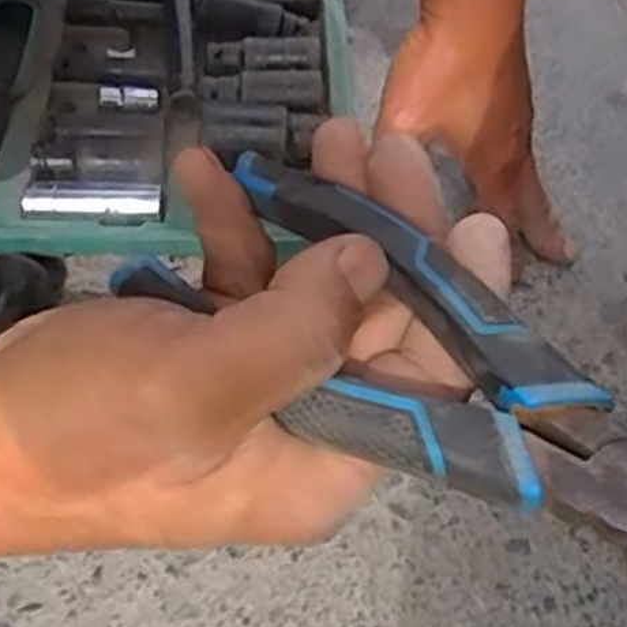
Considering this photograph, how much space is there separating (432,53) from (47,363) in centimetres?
29.7

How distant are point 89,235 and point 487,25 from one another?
238mm

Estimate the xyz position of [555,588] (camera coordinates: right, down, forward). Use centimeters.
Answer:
(11.2, 12.7, 42.8)

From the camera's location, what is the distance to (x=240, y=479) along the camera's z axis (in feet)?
0.633

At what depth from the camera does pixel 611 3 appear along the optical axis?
70.4 centimetres

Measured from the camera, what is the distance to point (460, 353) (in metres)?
0.210

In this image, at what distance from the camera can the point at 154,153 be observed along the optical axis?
0.516 metres

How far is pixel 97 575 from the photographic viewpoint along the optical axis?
415 mm

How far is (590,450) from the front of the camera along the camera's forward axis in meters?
0.190

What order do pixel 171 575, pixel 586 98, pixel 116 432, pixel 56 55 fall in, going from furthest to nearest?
1. pixel 586 98
2. pixel 56 55
3. pixel 171 575
4. pixel 116 432

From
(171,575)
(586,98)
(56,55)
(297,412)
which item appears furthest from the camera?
(586,98)

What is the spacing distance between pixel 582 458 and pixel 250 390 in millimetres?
70

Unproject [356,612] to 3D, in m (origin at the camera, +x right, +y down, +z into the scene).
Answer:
(0.019, 0.136, 0.416)

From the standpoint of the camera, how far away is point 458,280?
0.214 meters

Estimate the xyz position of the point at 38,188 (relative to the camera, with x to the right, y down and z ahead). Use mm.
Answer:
(-157, -71, 500)

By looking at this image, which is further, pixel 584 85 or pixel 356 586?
pixel 584 85

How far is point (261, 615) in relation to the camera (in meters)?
0.412

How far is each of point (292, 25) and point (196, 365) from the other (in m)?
0.476

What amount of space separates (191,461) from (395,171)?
9.3cm

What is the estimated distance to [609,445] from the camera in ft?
0.625

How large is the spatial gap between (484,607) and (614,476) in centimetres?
25.6

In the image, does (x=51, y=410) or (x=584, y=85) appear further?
(x=584, y=85)
